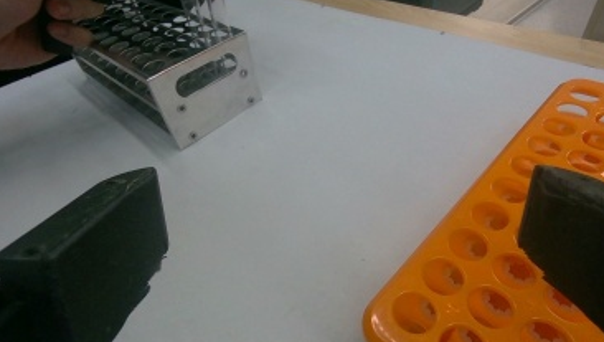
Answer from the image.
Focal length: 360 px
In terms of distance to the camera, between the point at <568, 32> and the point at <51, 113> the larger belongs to the point at <568, 32>.
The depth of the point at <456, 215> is 18.1 centimetres.
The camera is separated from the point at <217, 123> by 35.1 centimetres.
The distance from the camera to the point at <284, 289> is 21.9 centimetres.
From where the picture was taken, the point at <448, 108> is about 32.5 centimetres away.
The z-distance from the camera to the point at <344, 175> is 28.3 centimetres.
